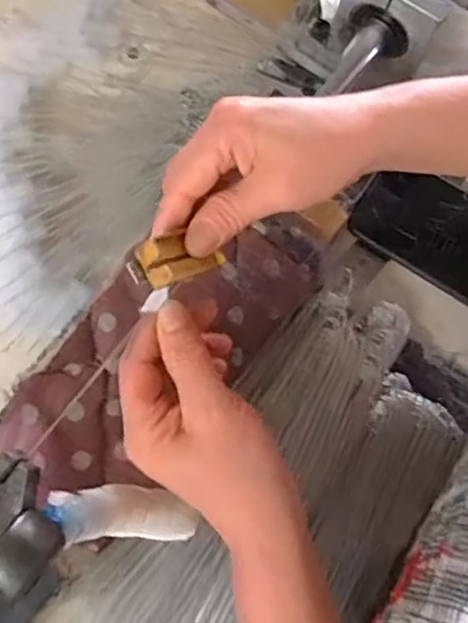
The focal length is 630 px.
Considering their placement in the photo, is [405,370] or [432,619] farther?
[405,370]

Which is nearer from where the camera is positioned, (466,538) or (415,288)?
(466,538)

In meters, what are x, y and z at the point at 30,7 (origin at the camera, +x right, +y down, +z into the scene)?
(-0.180, -0.269, 0.520)

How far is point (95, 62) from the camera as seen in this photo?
1.684 ft

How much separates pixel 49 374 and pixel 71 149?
0.18 meters

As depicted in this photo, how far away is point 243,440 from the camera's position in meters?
0.31

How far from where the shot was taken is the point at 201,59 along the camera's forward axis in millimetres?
524

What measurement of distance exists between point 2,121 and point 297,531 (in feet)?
1.20

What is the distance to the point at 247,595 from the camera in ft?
1.05

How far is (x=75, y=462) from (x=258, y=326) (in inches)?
5.68

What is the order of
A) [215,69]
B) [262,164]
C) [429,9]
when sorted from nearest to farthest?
[262,164] → [429,9] → [215,69]

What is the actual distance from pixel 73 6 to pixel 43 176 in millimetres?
168

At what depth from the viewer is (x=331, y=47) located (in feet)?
1.36

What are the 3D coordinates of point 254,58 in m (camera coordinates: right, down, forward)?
(0.018, -0.219, 0.527)

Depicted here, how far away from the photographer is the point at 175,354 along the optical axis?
32.2 cm

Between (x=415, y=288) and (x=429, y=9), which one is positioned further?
(x=415, y=288)

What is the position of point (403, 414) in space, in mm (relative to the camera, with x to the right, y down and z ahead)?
(113, 67, 448)

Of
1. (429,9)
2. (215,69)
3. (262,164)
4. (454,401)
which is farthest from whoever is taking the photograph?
(215,69)

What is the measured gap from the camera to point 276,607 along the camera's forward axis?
0.31 m

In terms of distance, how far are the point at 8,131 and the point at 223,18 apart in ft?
0.71

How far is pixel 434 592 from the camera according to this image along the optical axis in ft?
1.00

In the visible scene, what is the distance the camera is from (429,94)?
307 millimetres

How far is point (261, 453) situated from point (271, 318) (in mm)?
133
